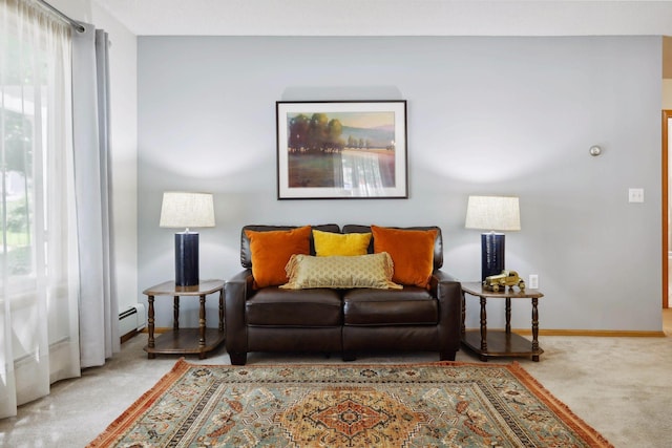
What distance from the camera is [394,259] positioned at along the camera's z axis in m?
3.40

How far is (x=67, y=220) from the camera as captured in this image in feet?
9.39

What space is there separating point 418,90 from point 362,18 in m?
0.75

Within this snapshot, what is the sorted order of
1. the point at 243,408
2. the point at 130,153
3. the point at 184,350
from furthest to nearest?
the point at 130,153 > the point at 184,350 > the point at 243,408

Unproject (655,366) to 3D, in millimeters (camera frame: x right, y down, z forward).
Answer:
(2091, 934, 3084)

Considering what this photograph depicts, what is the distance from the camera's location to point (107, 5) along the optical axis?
3365 millimetres

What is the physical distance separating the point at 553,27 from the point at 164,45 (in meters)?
3.15

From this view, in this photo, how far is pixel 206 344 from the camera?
328 centimetres

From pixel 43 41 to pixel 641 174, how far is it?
4.36m

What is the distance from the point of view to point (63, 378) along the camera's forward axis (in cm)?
283

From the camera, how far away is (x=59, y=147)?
2.79m

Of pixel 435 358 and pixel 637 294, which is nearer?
pixel 435 358

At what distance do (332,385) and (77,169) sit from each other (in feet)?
6.69

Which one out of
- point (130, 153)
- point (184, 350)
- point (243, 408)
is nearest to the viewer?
point (243, 408)

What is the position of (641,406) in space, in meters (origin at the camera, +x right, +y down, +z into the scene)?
(1.58, 0.95, 2.45)

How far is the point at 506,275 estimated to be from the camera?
329cm

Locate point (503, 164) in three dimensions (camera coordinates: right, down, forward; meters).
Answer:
(1.38, -0.49, 3.90)

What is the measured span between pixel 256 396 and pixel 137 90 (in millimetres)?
2749

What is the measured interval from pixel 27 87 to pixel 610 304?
4353 mm

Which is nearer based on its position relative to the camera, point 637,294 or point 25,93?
point 25,93

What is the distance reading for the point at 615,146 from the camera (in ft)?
12.7

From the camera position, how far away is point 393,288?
3.21 m
